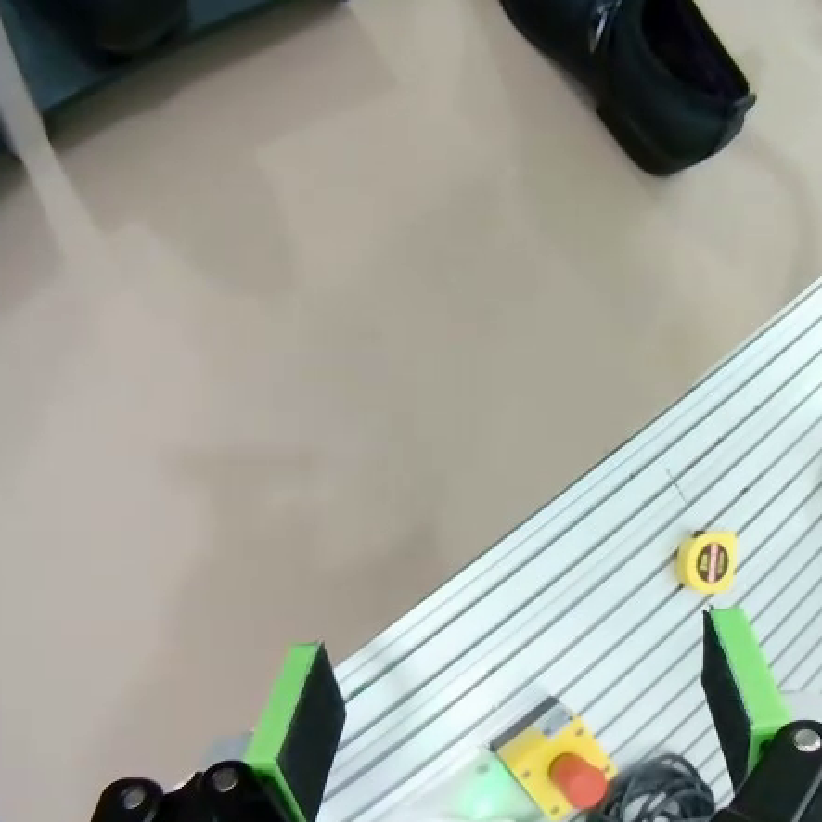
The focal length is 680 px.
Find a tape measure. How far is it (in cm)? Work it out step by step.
Pixel: (706, 557)
Edge pixels: (706, 533), (706, 592)
Span in the image = 592 - 533 = 59 px
Physical span ≈ 5.7 cm
Distance = focal length × physical span / span in the image = 680 × 5.7 / 59 = 65.7 cm
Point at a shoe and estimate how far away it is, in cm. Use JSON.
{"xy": [668, 88], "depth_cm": 39.0}
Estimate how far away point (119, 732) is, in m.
0.34
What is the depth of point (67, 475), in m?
0.33
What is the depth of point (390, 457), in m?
0.40
